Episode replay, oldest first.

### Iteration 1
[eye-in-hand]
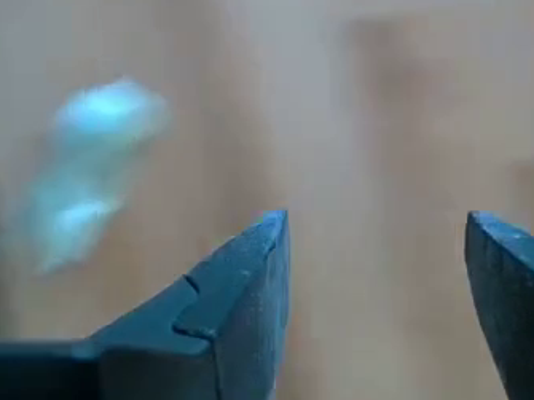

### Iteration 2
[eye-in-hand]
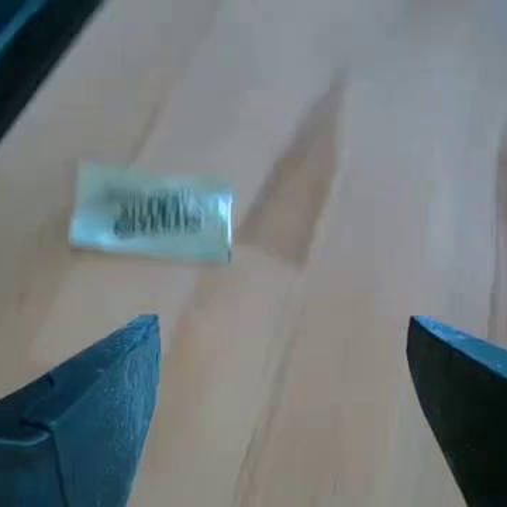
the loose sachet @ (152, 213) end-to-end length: 0.063 meters
